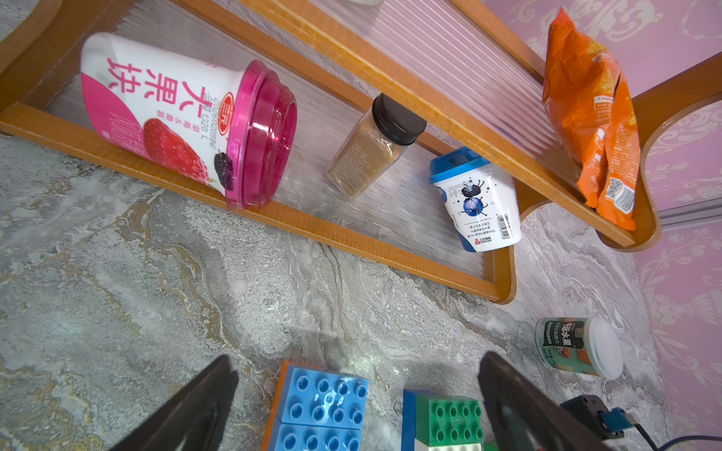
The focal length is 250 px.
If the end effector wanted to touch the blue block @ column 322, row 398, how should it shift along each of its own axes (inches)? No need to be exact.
Left by 1 inch; down by 4 inches; forward by 2 inches
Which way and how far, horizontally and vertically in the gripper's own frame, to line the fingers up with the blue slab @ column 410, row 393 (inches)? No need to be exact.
Right by 2 inches; down by 7 inches
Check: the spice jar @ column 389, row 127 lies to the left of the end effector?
No
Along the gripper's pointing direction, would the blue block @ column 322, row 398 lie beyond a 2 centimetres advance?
Yes
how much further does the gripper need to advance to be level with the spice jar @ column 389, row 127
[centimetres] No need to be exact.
13 centimetres
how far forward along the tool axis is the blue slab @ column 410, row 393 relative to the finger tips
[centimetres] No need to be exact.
9 centimetres
